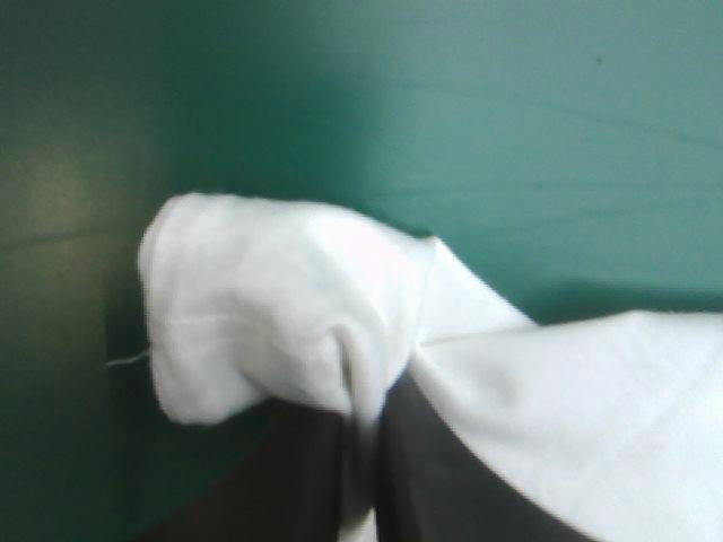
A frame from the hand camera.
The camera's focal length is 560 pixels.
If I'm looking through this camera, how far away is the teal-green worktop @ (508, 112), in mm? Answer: 108 mm
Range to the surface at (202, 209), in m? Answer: 0.106 m
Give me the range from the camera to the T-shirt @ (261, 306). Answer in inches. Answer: 4.0 in
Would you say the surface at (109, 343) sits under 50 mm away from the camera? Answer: no
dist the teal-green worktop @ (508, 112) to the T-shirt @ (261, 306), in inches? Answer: 2.4 in
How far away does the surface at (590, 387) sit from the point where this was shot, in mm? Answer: 121 mm
